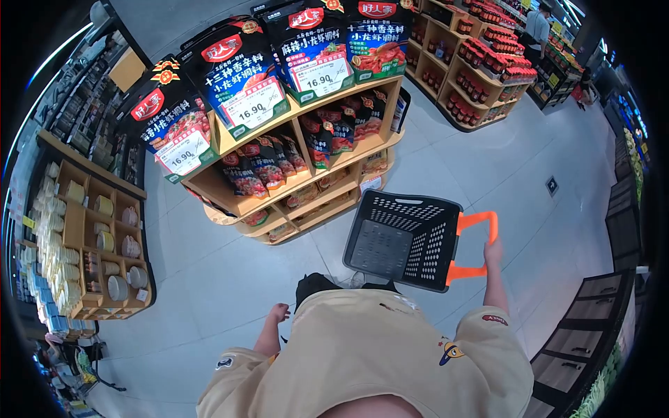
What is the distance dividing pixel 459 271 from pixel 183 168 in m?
0.95

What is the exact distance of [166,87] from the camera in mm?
281

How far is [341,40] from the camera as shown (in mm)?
399

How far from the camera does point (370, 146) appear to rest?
87.9cm

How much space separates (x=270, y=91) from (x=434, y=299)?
62.14 inches

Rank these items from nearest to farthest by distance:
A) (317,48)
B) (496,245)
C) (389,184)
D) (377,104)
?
1. (317,48)
2. (496,245)
3. (377,104)
4. (389,184)

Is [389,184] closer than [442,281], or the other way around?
[442,281]

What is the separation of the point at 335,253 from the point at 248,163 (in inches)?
36.70

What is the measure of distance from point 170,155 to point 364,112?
63.8cm

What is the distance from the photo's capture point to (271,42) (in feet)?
1.09

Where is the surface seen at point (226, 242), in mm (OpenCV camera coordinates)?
(-835, 196, 1545)

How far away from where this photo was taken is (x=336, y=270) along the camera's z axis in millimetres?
1434

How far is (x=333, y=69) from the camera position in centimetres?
44.3

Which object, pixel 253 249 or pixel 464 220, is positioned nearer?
pixel 464 220

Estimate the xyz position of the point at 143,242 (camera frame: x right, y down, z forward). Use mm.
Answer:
(-2033, 277, 1640)

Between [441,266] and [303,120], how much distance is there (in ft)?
2.62

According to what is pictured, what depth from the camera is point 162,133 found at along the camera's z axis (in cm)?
35.8

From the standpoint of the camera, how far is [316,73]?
0.44 meters

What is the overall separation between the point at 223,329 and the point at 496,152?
3.04 meters

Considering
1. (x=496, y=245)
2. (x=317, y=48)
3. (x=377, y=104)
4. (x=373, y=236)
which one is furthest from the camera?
(x=373, y=236)

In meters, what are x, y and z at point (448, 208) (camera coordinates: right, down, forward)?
(0.548, -0.043, 0.892)

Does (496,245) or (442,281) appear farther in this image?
(442,281)

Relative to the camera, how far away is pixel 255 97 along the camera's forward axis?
42.5 centimetres
